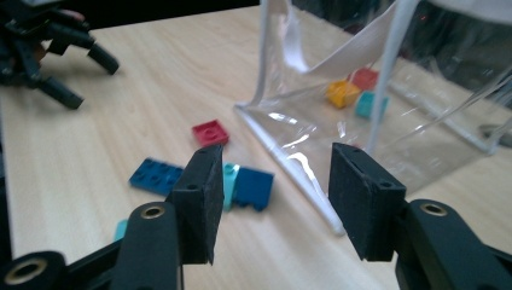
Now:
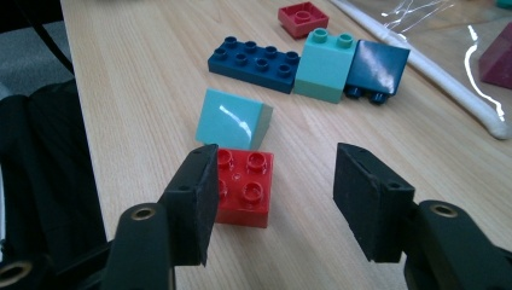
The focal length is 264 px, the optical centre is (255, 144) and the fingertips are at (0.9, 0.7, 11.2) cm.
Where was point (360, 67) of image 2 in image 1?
[241, 186]
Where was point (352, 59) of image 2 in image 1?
[235, 181]
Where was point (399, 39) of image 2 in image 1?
[282, 151]
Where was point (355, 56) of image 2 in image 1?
[237, 178]
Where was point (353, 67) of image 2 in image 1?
[236, 186]
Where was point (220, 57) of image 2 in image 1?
[138, 178]
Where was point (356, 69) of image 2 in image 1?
[239, 188]
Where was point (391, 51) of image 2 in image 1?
[262, 175]
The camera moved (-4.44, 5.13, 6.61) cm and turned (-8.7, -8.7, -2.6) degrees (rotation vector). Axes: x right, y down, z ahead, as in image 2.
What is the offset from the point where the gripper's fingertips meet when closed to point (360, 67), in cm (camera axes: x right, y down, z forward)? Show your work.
Same point in image 1: (241, 186)
Lens distortion: small
Without the rotation = (241, 186) rotated by (8.7, 8.7, 2.6) degrees = (280, 146)
Parallax in x = 280 − 360 = -80 px
Pixels from centre = 280 − 255 = 25 px
Depth = (focal length × move right − pixels from centre × move ahead) / parallax = (264 × (-4.44) − 25 × 6.61) / (-80) = (-1172.16 − 165.25) / (-80) = -1337.41 / (-80) = 16.7 cm
Right of the camera = (x − centre x) × depth / focal length = (360 − 255) × 16.7 / 264 = 6.6 cm
Down from the camera = (y − centre y) × depth / focal length = (67 − 144) × 16.7 / 264 = -4.9 cm
Offset = (right, down, depth) − fingertips = (6.6, -4.9, 16.7) − (0.9, 0.7, 11.2) = (5.7, -5.6, 5.5) cm
Between the fingers? no
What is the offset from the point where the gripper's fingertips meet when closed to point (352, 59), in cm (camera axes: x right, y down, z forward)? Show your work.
Same point in image 1: (235, 181)
Lens distortion: small
Without the rotation = (235, 181) rotated by (8.7, 8.7, 2.6) degrees = (274, 141)
Parallax in y = 141 − 59 = 82 px
Pixels from centre = 141 − 144 = -3 px
Depth = (focal length × move down − pixels from centre × move ahead) / parallax = (264 × 5.13 − (-3) × 6.61) / 82 = (1354.32 − (-19.83)) / 82 = 1374.15 / 82 = 16.8 cm
Right of the camera = (x − centre x) × depth / focal length = (352 − 255) × 16.8 / 264 = 6.2 cm
Down from the camera = (y − centre y) × depth / focal length = (59 − 144) × 16.8 / 264 = -5.4 cm
Offset = (right, down, depth) − fingertips = (6.2, -5.4, 16.8) − (0.9, 0.7, 11.2) = (5.3, -6.1, 5.6) cm
Between the fingers? no
